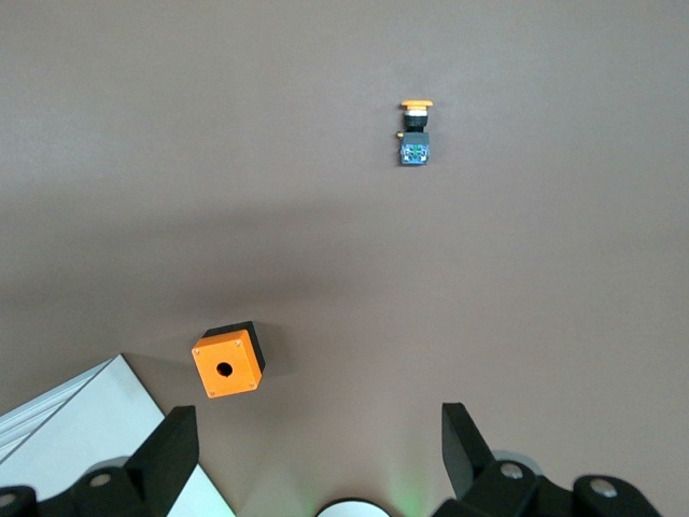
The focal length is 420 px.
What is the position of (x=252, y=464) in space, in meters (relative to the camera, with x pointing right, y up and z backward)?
(-0.156, -0.336, -0.680)

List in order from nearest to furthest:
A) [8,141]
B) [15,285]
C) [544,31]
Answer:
[544,31]
[8,141]
[15,285]

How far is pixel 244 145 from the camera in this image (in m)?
0.546

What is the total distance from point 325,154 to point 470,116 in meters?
0.193

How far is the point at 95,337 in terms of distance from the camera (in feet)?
2.043

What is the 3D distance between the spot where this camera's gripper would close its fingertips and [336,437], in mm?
547

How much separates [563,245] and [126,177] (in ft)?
1.982

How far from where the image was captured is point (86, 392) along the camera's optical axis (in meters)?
0.531

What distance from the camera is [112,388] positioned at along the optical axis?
57.4cm

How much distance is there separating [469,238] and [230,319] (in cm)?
36.1

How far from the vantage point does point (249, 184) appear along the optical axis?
559mm

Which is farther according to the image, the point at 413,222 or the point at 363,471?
the point at 363,471

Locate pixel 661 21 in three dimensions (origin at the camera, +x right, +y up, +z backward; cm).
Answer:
(37.7, 28.7, -49.7)

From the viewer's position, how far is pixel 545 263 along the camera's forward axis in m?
0.580

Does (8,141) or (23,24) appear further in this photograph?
(8,141)

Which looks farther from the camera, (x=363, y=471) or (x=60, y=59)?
(x=363, y=471)

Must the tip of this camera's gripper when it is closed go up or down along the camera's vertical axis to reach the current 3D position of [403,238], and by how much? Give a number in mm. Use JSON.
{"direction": "up", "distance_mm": 89}

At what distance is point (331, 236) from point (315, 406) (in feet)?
0.893

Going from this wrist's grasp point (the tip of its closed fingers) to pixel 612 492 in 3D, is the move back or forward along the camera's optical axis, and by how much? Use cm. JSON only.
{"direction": "back", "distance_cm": 7.1}

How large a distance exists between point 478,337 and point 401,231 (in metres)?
0.199

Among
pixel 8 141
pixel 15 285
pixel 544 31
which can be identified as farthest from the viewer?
pixel 15 285

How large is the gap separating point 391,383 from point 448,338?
0.112 meters

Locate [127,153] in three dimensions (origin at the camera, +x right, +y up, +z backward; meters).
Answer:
(-0.293, 0.142, -0.551)

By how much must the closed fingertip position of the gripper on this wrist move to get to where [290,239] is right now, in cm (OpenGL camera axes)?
(-6.8, 8.8, -41.4)

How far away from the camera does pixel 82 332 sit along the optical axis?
2.036 feet

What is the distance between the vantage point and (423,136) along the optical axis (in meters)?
0.517

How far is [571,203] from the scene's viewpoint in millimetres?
557
